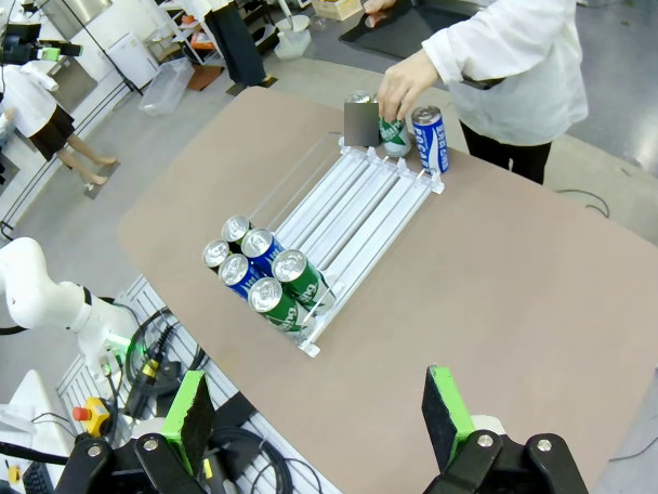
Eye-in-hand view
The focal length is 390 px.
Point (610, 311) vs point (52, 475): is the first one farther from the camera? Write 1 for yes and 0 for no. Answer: 0
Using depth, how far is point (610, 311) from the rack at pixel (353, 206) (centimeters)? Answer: 48.7 centimetres
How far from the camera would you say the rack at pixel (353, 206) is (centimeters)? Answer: 73.4 centimetres
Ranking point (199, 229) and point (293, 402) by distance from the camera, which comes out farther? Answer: point (199, 229)
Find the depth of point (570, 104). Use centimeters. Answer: 74.8 centimetres
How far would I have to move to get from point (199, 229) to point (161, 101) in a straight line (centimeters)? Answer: 253.8 centimetres
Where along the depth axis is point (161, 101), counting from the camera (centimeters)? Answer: 285.7 centimetres
